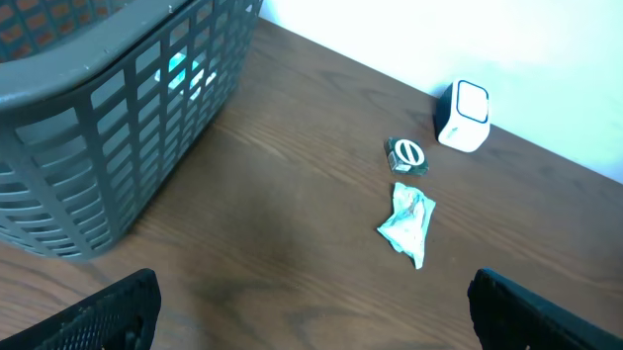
The surface at x=22, y=306 and the surface at x=137, y=311: distance?
31.4 centimetres.

I want to know how far the surface at x=59, y=167 is from the camera.
18.1 centimetres.

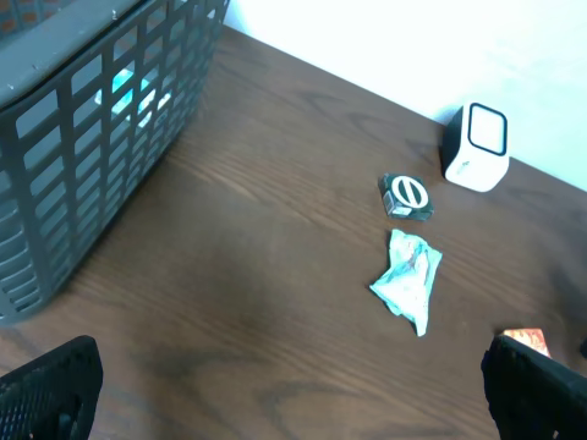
The surface at x=541, y=207 and the surface at x=108, y=309: distance?
68.8 centimetres.

I want to know how far the surface at x=349, y=190 is from the camera.
55.4 centimetres.

